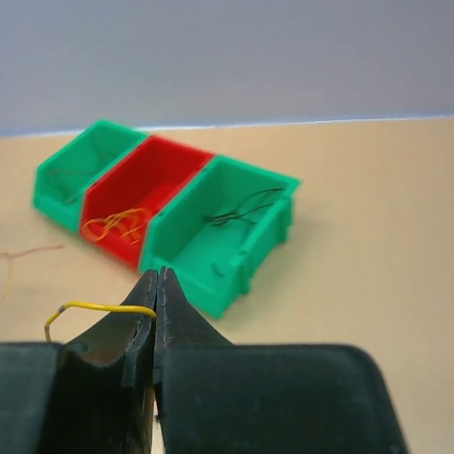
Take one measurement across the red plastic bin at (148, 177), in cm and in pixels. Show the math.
True size ≈ 18.1 cm
Edge pixels: (100, 246), (172, 141)
Size in the image = √((172 − 100)² + (246 − 141)²) = 127 px
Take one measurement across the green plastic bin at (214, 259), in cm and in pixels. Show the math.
True size ≈ 12.8 cm
Edge pixels: (178, 195), (264, 258)
Size in the image = √((264 − 178)² + (258 − 195)²) = 107 px
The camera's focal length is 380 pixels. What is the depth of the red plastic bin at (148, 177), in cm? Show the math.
Distance = focal length × true size / size in the image = 380 × 18.1 / 127 = 54.2 cm
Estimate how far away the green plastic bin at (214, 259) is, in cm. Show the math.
Distance = focal length × true size / size in the image = 380 × 12.8 / 107 = 45.5 cm
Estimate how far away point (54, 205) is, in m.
0.56
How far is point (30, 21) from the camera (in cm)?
62.6
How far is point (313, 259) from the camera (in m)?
0.45
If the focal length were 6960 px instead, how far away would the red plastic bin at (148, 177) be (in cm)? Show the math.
Distance = focal length × true size / size in the image = 6960 × 18.1 / 127 = 991.9 cm
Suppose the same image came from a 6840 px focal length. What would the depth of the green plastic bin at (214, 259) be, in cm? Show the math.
Distance = focal length × true size / size in the image = 6840 × 12.8 / 107 = 818.2 cm
